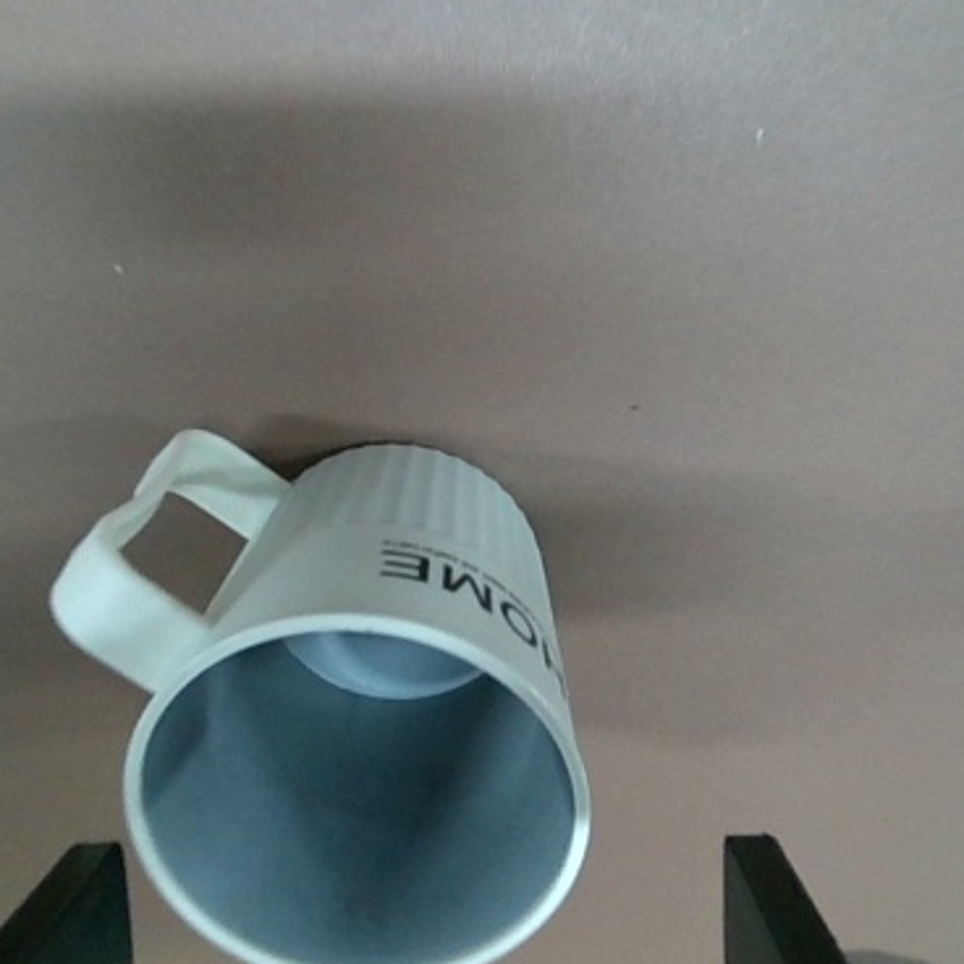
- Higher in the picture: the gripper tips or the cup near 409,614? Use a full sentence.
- The cup near 409,614 is higher in the picture.
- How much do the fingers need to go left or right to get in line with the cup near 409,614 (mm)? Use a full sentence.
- The TCP must translate sideways to align with the cup near 409,614, by 4 mm to the left.
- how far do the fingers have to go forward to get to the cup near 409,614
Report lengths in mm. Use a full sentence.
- Depth-wise, along the approach, the cup near 409,614 lies in front of the fingers by 14 mm.
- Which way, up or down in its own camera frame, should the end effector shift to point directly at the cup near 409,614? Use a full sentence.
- In the camera picture, the jaws need to travel toward the cup near 409,614 by going up.
